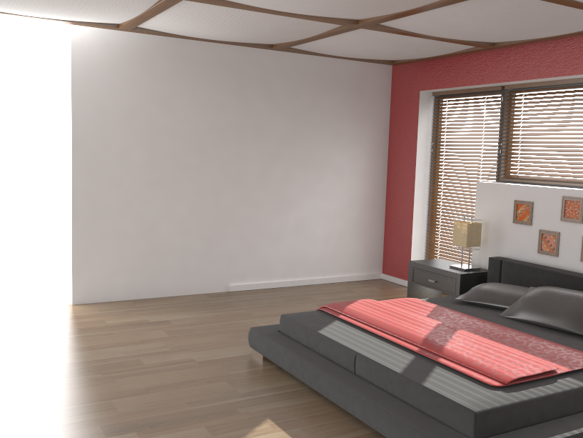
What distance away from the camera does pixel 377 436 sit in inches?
125

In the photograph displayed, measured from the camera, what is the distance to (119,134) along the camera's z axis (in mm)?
5699

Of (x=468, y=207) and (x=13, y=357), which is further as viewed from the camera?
(x=468, y=207)

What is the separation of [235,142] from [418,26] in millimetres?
2295

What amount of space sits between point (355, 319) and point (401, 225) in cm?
298

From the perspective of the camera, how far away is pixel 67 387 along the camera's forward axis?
3728 millimetres

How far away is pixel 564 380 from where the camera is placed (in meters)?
3.16

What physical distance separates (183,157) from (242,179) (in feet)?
2.10

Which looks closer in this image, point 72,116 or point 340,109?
point 72,116

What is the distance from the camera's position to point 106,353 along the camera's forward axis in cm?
436

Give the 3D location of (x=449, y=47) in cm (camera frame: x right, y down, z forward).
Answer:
(138, -149, 546)

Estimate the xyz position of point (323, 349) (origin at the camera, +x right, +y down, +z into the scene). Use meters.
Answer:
(0.20, 0.79, 3.83)

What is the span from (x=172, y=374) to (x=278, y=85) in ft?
11.1

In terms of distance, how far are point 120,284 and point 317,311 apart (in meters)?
2.26

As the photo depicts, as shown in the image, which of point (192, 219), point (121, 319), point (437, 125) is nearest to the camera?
point (121, 319)

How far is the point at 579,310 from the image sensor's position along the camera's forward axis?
401cm

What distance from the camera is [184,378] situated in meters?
3.93

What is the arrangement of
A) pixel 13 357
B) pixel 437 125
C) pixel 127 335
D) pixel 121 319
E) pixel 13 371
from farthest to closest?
1. pixel 437 125
2. pixel 121 319
3. pixel 127 335
4. pixel 13 357
5. pixel 13 371

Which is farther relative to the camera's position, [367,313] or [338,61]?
[338,61]

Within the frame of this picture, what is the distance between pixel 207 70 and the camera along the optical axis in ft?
19.8

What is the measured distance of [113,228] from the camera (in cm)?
577

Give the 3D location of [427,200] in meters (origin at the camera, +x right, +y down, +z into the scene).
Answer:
(1.48, -0.20, 6.85)

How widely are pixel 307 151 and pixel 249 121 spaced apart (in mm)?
727
